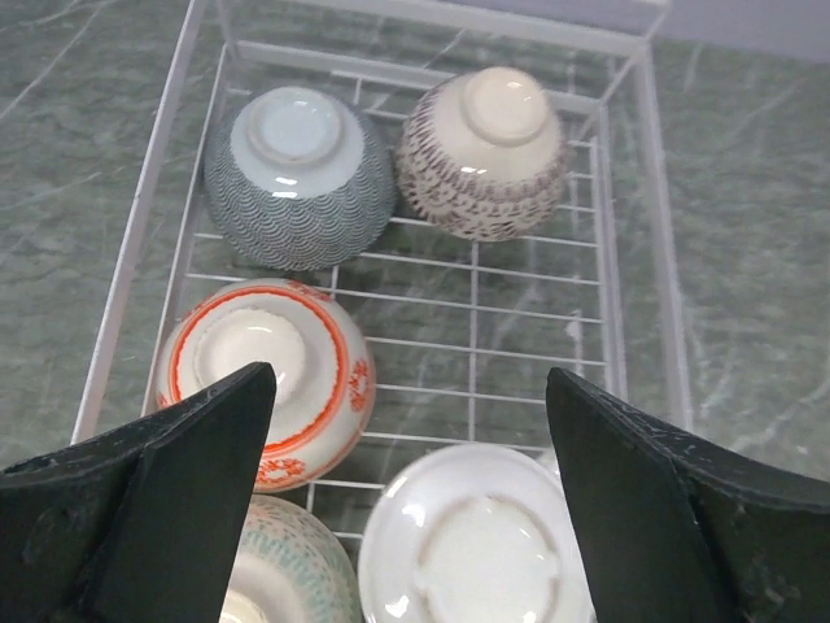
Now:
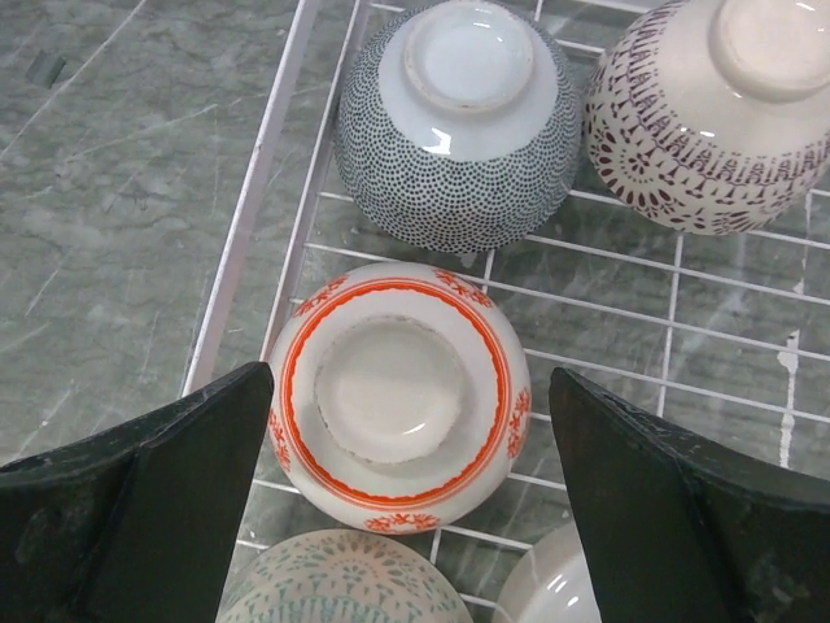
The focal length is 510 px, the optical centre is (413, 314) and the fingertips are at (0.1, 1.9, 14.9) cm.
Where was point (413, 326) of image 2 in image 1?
[265, 313]
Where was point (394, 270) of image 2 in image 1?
[254, 282]
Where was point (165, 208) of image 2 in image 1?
[57, 261]
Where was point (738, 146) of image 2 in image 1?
[493, 176]
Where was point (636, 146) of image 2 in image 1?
[428, 181]
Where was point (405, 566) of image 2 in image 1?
[283, 510]
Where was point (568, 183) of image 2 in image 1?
[388, 212]
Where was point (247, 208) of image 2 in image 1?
[129, 247]
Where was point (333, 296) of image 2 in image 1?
[207, 304]
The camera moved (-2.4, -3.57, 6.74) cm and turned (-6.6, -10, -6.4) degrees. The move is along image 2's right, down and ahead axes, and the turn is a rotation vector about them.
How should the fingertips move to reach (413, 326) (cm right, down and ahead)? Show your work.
In image 1: (265, 313)
Lens distortion: small
Corrected for the turn = (265, 313) rotated by (6.6, 10, 6.4) degrees = (361, 244)
Shift in y = 244 - 326 = -82 px
Pixels from centre = 244 - 314 = -70 px
Depth = (focal length * move down - pixels from centre * move ahead) / shift = (510 * (-3.57) - (-70) * 6.74) / (-82) = (-1820.7 - (-471.8)) / (-82) = -1348.9 / (-82) = 16.5 cm
Right of the camera = (x - centre x) * depth / focal length = (413 - 413) * 16.5 / 510 = 0.0 cm
Down from the camera = (y - centre y) * depth / focal length = (326 - 314) * 16.5 / 510 = 0.4 cm
Offset = (right, down, depth) - fingertips = (0.0, 0.4, 16.5) - (0.1, 1.9, 14.9) = (-0.1, -1.5, 1.6) cm
Between the fingers? no
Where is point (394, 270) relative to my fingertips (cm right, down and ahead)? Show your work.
In image 1: (254, 282)
Lens distortion: small
Corrected for the turn = (254, 282) rotated by (6.6, 10, 6.4) degrees = (353, 212)
Shift in y = 212 - 270 = -58 px
Pixels from centre = 212 - 314 = -102 px
Depth = (focal length * move down - pixels from centre * move ahead) / shift = (510 * (-3.57) - (-102) * 6.74) / (-58) = (-1820.7 - (-687.48)) / (-58) = -1133.22 / (-58) = 19.5 cm
Right of the camera = (x - centre x) * depth / focal length = (394 - 413) * 19.5 / 510 = -0.7 cm
Down from the camera = (y - centre y) * depth / focal length = (270 - 314) * 19.5 / 510 = -1.7 cm
Offset = (right, down, depth) - fingertips = (-0.7, -1.7, 19.5) - (0.1, 1.9, 14.9) = (-0.8, -3.6, 4.6) cm
Between the fingers? no
